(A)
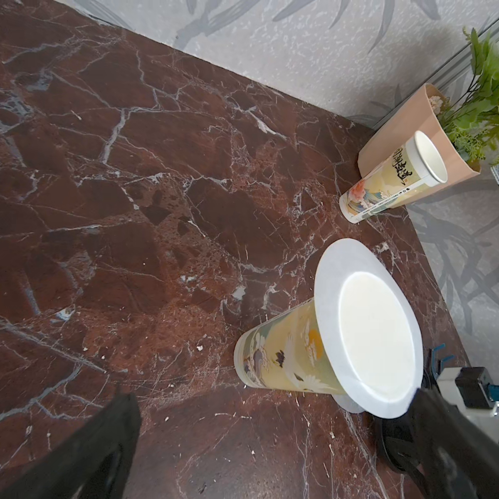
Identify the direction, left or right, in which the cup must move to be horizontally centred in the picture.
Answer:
left
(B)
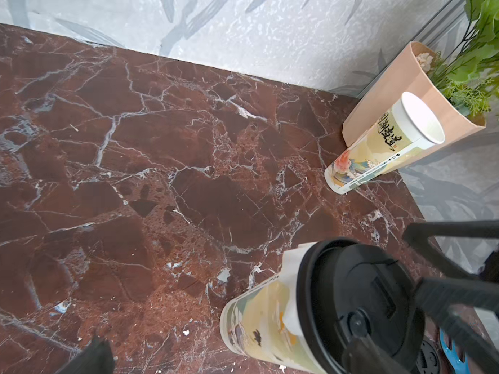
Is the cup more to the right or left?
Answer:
right
